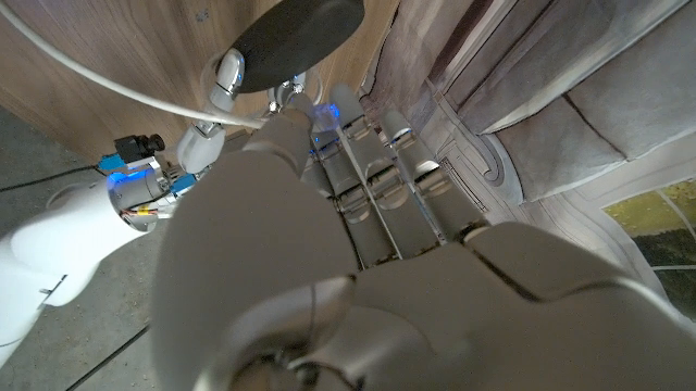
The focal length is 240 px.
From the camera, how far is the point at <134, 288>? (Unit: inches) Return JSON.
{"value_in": 25.2}
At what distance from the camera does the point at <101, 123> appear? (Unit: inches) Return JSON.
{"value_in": 15.7}
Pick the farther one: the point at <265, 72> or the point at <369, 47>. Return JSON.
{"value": "point at <369, 47>"}
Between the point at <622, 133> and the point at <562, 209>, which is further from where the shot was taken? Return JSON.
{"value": "point at <562, 209>"}
